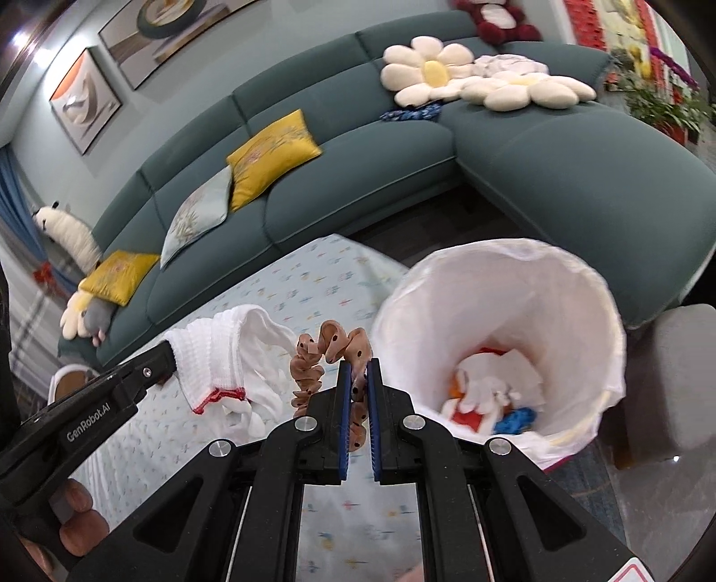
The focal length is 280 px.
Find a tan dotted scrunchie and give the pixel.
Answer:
[329, 349]

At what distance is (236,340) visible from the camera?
0.499ft

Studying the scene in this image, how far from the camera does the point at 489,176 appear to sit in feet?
2.051

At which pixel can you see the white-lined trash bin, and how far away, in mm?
(577, 287), 244 mm

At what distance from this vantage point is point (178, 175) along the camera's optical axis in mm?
1200

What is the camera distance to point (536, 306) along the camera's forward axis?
0.327 m

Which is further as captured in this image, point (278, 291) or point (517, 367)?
point (278, 291)

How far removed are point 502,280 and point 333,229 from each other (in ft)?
2.169

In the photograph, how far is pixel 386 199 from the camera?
2.826 ft

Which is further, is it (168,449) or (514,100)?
(514,100)

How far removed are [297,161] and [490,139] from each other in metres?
0.682

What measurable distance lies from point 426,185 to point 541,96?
51.6cm

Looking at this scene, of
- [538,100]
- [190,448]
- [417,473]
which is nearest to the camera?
[417,473]

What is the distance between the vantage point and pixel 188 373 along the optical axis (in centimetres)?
13.3

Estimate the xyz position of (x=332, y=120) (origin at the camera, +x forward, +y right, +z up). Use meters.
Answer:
(1.098, -0.130, 0.847)

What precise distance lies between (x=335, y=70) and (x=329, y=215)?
90.8 cm

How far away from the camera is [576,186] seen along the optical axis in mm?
380

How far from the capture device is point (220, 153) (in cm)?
116.8

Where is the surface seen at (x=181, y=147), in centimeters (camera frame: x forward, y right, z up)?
(112.5, -99.2, 85.0)
